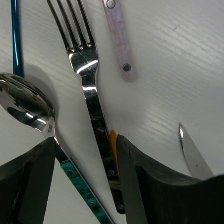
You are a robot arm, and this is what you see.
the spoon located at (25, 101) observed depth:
15.6cm
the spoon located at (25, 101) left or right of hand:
left
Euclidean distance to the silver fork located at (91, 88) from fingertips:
4.4cm
